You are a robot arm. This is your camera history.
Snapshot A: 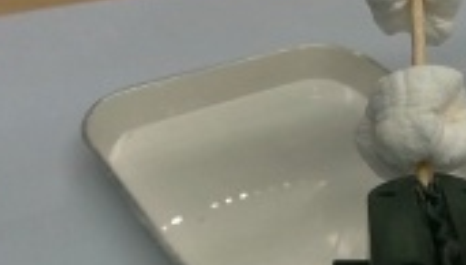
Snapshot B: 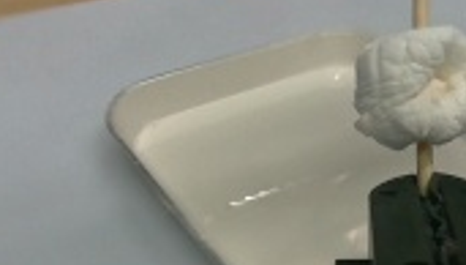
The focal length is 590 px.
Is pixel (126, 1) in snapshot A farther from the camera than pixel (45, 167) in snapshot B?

yes

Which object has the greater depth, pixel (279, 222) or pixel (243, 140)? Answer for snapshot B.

pixel (243, 140)

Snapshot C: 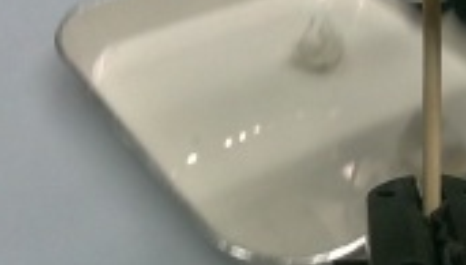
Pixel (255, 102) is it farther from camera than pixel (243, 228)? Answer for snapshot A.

yes

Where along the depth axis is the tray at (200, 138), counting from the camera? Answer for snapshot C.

8.5 inches

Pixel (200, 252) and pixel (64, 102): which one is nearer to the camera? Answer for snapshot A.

pixel (200, 252)

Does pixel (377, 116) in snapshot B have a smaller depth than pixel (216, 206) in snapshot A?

yes

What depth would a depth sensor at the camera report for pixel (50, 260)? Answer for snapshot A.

8.9 inches

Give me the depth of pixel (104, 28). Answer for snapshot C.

9.9 inches

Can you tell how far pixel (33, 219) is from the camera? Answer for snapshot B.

9.4 inches

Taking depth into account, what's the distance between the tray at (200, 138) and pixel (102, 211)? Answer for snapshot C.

1.7 inches

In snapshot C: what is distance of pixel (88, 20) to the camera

9.7 inches

